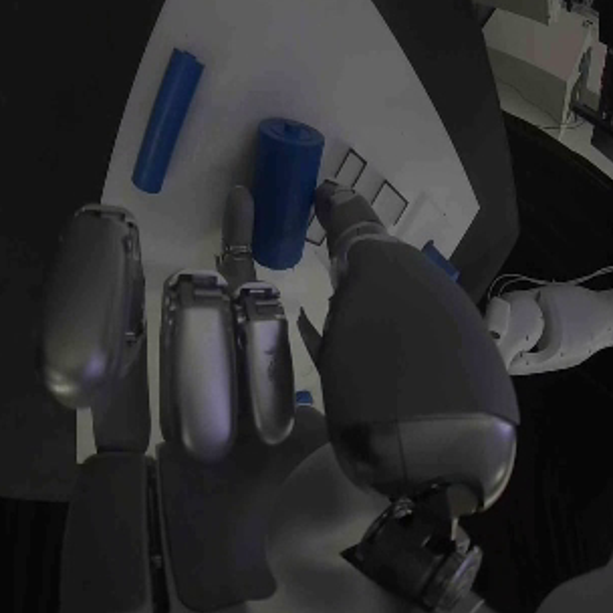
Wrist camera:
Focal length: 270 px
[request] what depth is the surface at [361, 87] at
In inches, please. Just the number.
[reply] 5.4
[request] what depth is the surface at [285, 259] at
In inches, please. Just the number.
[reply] 5.5
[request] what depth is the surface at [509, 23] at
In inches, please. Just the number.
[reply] 33.6
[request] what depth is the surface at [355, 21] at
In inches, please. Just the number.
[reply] 4.4
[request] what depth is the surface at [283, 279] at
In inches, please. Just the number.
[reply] 7.9
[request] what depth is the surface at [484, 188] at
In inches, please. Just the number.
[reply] 12.1
